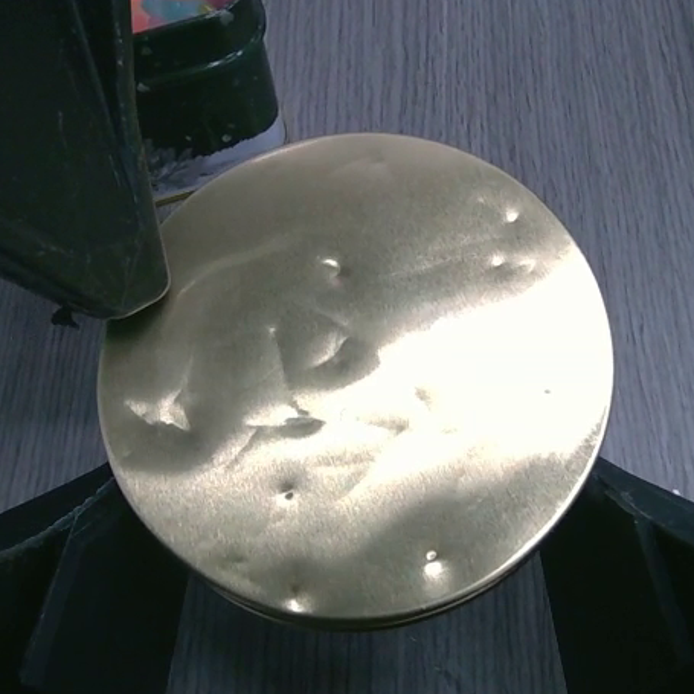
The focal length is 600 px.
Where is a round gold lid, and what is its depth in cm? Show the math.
Position in the image: (356, 411)
Opposite edges: (196, 569), (518, 183)
Span in pixels = √((518 - 196)² + (569 - 183)²) = 503 px
Real span ≈ 7.8 cm
Depth = focal length · real span / span in pixels = 600 · 7.8 / 503 = 9.3 cm
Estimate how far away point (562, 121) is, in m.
0.191
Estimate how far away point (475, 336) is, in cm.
9.1
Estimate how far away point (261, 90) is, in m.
0.160
